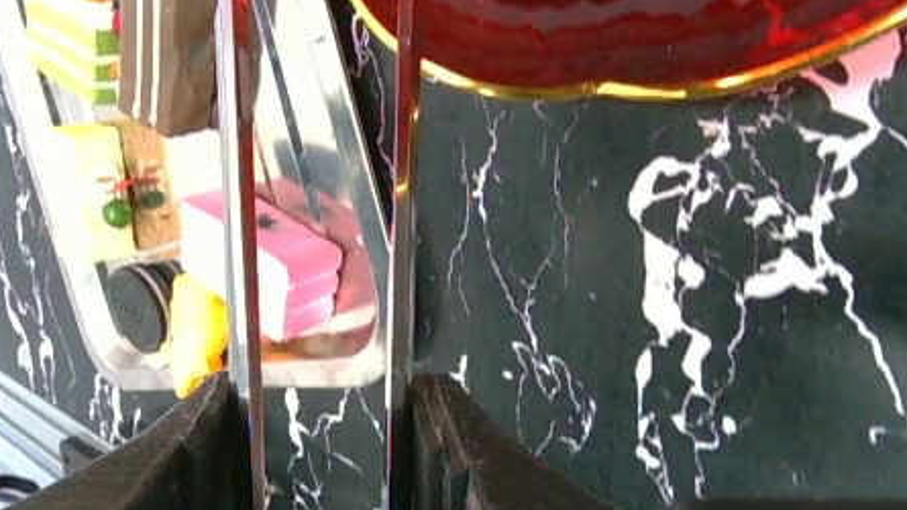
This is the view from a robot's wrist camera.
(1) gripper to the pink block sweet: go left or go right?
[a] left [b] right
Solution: a
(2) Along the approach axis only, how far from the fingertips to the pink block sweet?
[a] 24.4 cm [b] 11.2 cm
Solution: b
